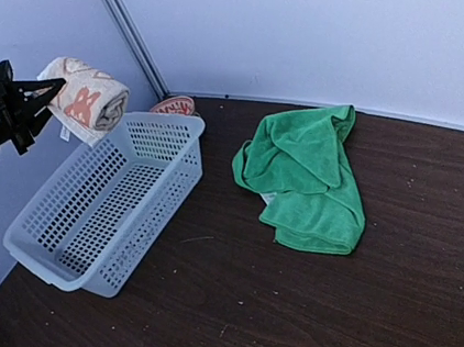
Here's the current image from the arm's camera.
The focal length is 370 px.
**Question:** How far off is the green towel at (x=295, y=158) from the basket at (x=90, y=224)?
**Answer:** 15.5 in

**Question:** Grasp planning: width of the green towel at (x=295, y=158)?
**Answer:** 6.5 in

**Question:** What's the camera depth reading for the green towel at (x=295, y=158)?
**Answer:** 22.1 in

